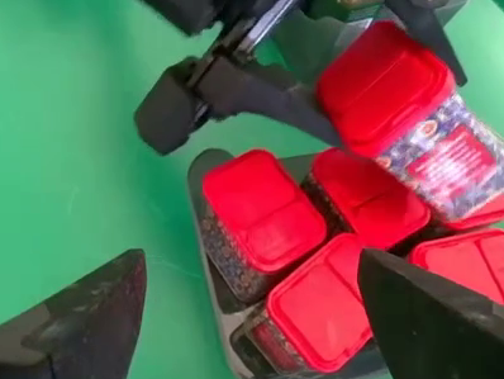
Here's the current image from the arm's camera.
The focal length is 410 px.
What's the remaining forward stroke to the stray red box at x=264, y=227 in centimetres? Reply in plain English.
Projected onto the approach axis, the distance from the fingertips to the stray red box at x=264, y=227 comes to 10.4 cm.
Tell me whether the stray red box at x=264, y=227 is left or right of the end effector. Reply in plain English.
The side of the gripper that the stray red box at x=264, y=227 is on is the right.
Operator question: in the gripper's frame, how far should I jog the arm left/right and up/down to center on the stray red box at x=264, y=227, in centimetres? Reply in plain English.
Aligning the claw with the stray red box at x=264, y=227 in gripper coordinates takes 1.1 cm right and 3.6 cm down.
